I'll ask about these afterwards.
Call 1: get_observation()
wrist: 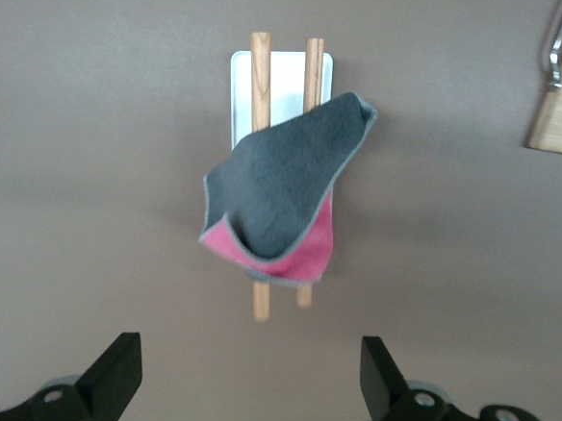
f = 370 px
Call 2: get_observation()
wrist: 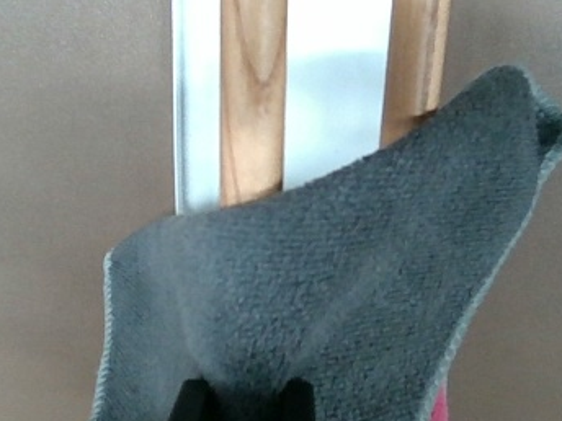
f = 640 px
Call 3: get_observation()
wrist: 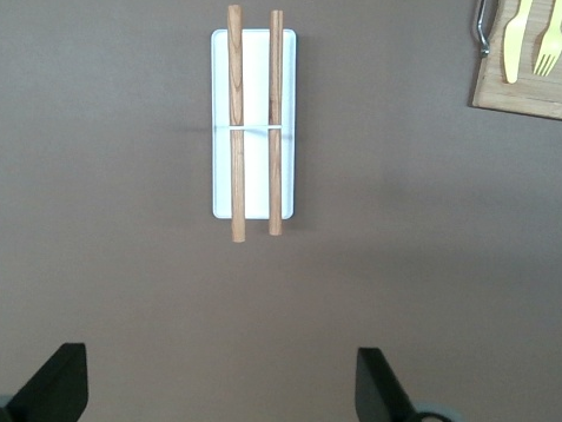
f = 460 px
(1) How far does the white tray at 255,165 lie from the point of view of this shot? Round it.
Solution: 59 cm
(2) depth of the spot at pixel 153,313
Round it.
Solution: 63 cm
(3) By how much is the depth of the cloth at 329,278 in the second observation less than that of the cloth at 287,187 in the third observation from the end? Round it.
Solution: 15 cm
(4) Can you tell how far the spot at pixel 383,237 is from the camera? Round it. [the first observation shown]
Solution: 46 cm
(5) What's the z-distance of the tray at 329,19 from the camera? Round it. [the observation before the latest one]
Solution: 25 cm
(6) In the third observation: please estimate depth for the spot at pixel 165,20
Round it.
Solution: 56 cm
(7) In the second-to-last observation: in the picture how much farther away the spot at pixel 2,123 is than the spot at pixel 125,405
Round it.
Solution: 7 cm
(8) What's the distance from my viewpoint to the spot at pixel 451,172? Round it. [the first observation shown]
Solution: 43 cm
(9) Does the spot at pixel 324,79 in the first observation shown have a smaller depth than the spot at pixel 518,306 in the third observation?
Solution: yes
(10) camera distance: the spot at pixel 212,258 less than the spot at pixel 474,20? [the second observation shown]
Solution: yes
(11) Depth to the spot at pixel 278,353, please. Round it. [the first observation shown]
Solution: 50 cm
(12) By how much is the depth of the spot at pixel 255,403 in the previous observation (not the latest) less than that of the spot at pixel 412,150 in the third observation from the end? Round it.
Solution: 28 cm
